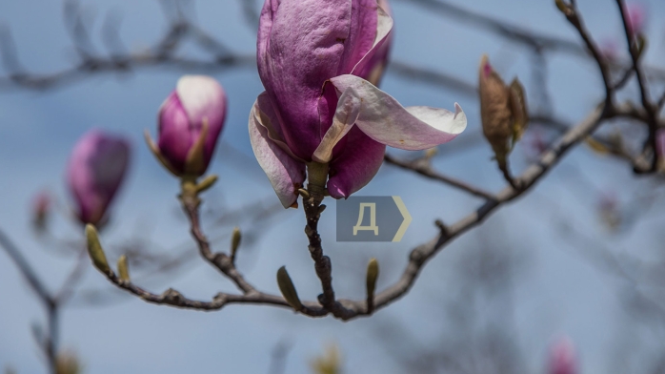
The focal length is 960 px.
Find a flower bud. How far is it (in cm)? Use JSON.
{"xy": [501, 111], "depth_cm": 39.0}
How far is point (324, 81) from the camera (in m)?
0.30
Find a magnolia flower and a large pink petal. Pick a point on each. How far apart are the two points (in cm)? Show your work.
Magnolia flower: at (330, 86), depth: about 30.2 cm
Large pink petal: at (401, 117), depth: about 28.7 cm
Offset in the image plane: about 2.4 cm
Depth offset = 30.2 - 28.7 = 1.5 cm
Straight-line distance = sqrt(offset in the image plane^2 + depth offset^2) = sqrt(2.4^2 + 1.5^2) = 2.8 cm
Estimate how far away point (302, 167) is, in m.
0.31
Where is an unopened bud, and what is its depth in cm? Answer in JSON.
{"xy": [517, 110], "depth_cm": 40.3}
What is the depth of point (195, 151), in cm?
40.0
